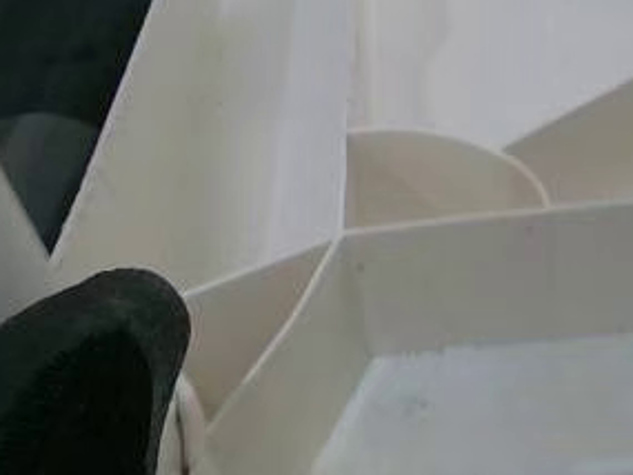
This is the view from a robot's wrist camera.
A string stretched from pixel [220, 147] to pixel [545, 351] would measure 0.119 m.
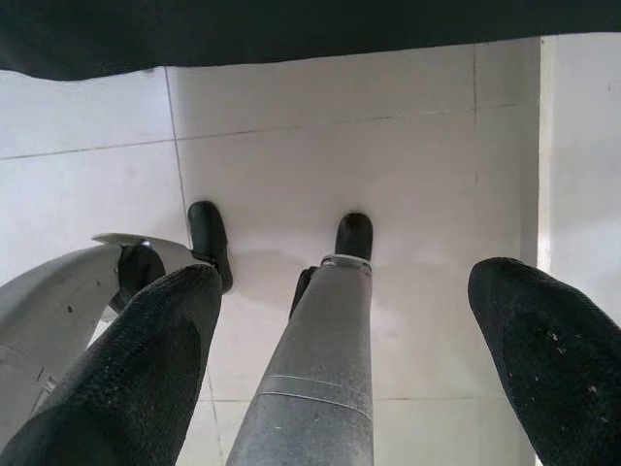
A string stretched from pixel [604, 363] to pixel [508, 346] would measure 0.023 m.
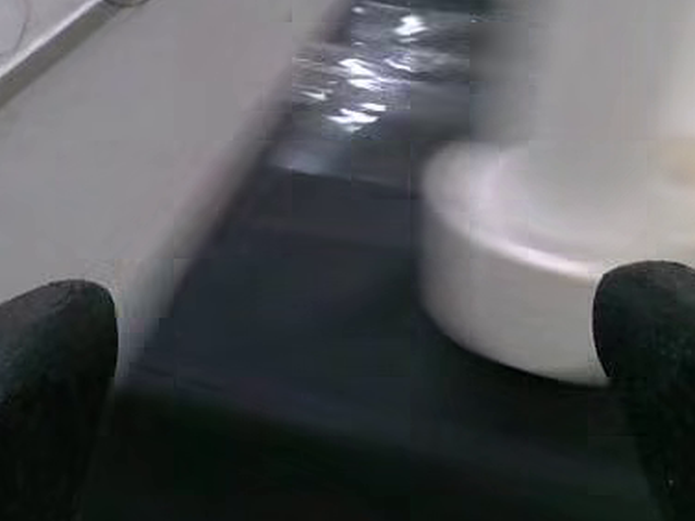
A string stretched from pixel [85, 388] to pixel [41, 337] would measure 0.011 m.
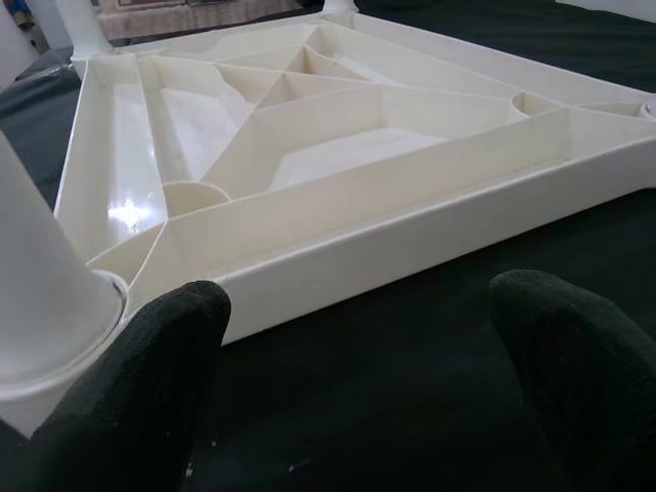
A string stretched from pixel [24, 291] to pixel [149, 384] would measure 0.068 m.
